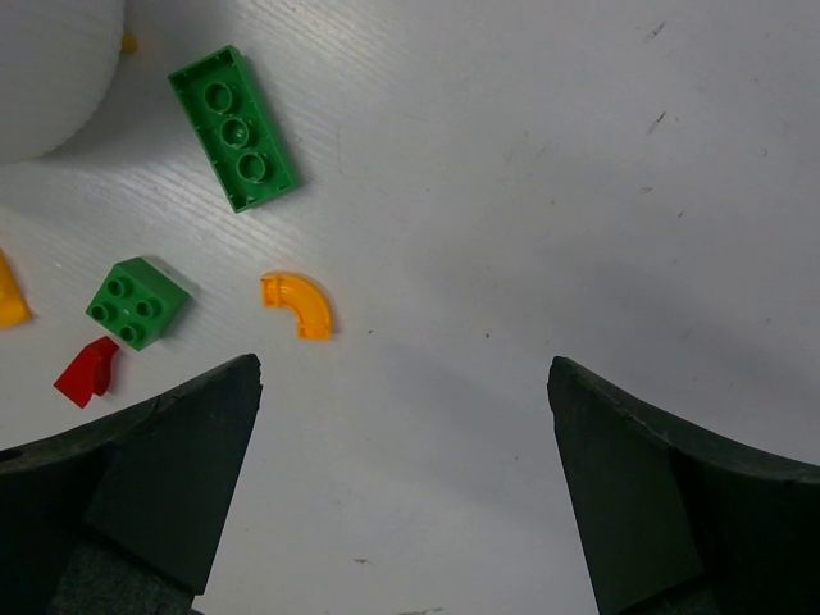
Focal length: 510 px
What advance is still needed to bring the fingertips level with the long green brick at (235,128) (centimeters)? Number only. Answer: 12.2
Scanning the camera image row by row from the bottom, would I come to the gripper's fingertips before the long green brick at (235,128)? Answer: yes
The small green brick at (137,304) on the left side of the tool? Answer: yes
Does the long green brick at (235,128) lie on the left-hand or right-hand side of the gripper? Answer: left
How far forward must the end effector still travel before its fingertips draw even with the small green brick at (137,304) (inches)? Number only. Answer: 2.7
